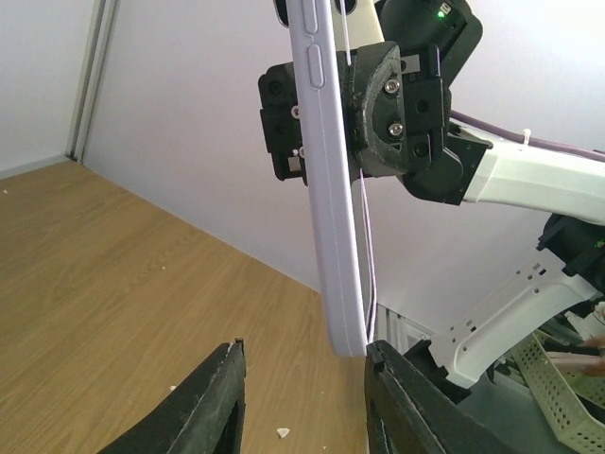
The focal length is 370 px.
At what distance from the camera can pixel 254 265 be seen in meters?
0.747

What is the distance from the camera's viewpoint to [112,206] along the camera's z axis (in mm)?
693

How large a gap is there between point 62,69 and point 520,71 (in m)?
0.805

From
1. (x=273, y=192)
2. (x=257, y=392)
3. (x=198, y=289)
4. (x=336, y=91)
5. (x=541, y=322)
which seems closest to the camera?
(x=336, y=91)

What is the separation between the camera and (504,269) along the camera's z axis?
0.751 meters

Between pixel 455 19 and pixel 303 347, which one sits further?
pixel 303 347

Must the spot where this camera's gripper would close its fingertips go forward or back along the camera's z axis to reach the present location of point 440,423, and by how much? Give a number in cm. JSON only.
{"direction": "back", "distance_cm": 3.9}

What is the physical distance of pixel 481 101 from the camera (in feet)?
2.089

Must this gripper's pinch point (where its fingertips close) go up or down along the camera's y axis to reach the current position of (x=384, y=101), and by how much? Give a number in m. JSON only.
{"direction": "up", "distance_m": 0.097}

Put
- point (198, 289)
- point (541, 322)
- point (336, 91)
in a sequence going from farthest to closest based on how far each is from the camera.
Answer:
1. point (198, 289)
2. point (541, 322)
3. point (336, 91)

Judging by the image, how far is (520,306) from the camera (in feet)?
1.402

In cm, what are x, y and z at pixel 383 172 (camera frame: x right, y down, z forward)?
(4.1, -2.9, 18.3)

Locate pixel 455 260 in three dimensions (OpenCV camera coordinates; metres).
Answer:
(0.318, 0.061, 0.763)

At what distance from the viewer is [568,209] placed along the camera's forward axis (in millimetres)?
349

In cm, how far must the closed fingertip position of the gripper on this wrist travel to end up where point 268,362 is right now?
49.1

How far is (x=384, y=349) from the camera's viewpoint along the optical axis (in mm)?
84

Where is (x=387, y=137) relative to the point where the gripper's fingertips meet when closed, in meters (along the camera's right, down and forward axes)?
(0.042, -0.080, 0.087)

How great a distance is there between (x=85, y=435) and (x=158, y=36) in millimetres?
657

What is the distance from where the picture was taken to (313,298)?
74.8cm

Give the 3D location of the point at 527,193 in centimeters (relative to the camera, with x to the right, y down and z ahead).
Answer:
(20.6, -3.4, 33.5)

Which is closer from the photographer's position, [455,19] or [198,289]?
[455,19]

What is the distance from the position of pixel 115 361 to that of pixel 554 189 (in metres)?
0.508

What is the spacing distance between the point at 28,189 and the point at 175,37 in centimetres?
37.5

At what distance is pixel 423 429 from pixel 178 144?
78.9 cm

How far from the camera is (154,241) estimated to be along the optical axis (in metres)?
0.665

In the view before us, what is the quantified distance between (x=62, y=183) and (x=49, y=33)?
0.822 ft

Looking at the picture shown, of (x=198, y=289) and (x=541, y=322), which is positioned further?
(x=198, y=289)
